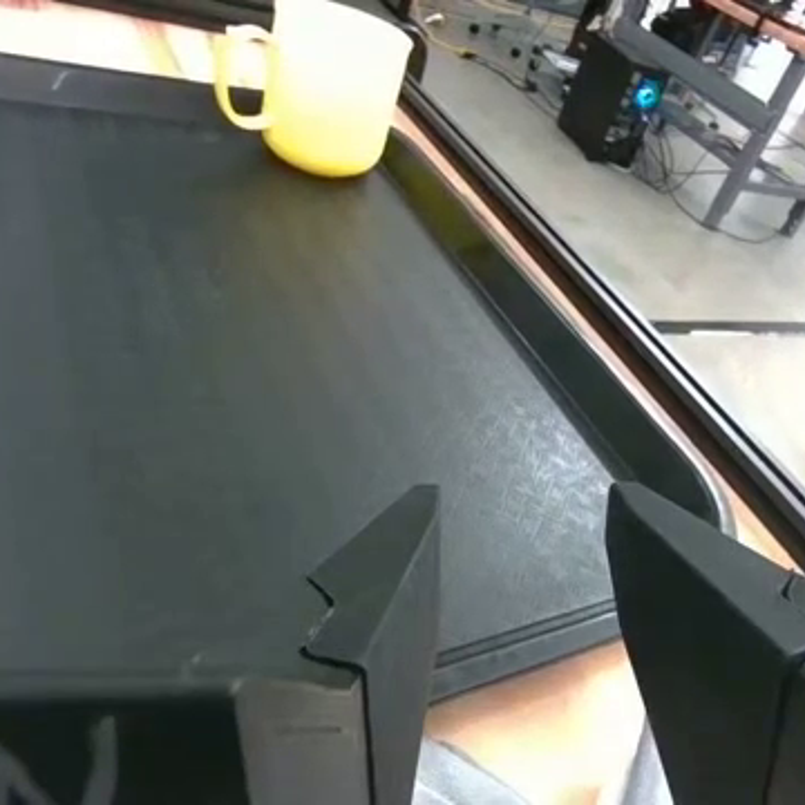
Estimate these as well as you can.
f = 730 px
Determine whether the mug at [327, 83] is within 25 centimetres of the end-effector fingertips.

No.

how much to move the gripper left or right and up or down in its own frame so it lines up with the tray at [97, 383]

15.7 centimetres to the left; 3.6 centimetres down.

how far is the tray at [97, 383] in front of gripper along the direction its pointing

17.3 centimetres.

